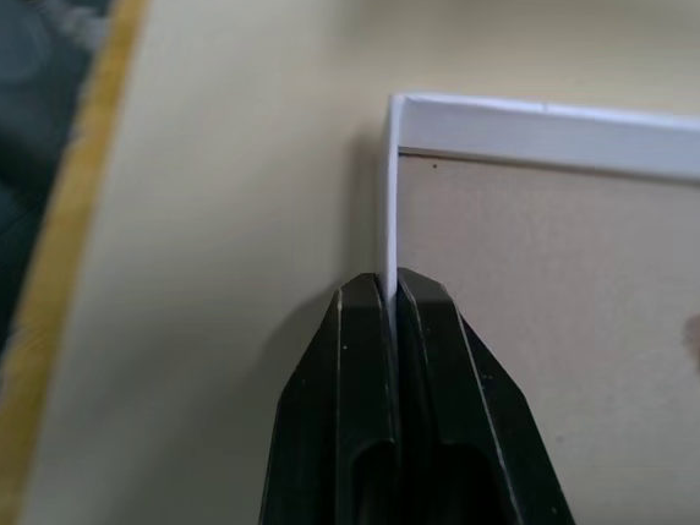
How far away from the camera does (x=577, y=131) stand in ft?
0.367

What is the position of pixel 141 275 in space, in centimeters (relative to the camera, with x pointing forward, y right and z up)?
(10.1, -4.4, -0.3)

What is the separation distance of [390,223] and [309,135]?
4.2cm

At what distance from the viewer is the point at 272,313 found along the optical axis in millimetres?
102

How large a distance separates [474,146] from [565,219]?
0.029m

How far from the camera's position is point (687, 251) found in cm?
11.8

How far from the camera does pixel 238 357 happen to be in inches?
3.82

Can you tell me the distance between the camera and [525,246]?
0.368 ft

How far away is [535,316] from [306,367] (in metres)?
0.060

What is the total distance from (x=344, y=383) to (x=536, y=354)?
0.186 feet

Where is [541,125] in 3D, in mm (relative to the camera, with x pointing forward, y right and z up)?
(110, 44, 32)

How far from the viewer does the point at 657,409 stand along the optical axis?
0.103 metres

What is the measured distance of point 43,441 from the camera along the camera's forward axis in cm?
8.6

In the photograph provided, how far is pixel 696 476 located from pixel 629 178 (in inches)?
2.75

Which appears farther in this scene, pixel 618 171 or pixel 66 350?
pixel 618 171

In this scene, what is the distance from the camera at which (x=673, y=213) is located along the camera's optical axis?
4.76 inches

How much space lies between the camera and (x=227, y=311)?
0.101 metres

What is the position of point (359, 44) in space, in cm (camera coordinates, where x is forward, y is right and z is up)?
(13.8, 0.3, 6.3)

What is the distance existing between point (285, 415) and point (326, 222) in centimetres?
5.8
